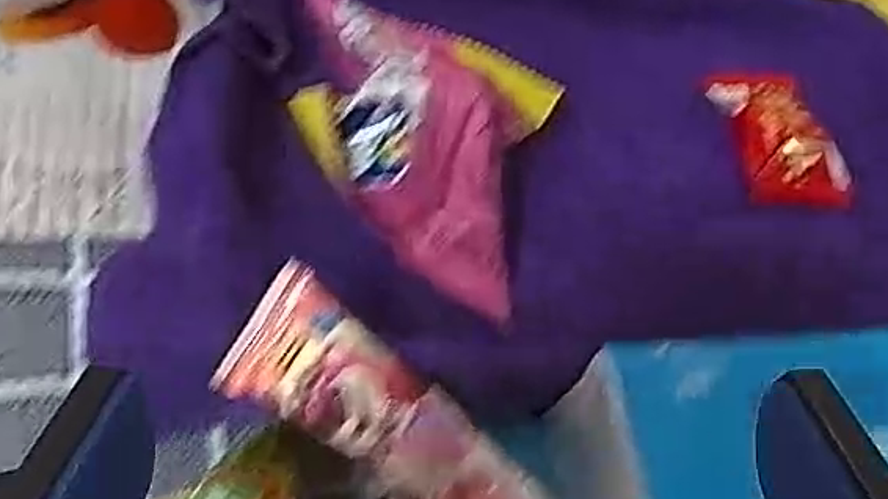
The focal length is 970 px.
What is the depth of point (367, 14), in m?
0.326
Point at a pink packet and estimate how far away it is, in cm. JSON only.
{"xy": [424, 132], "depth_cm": 30.8}
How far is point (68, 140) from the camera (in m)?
0.352
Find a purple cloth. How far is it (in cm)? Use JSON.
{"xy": [633, 225], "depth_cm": 37.8}
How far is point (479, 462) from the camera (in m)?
0.255
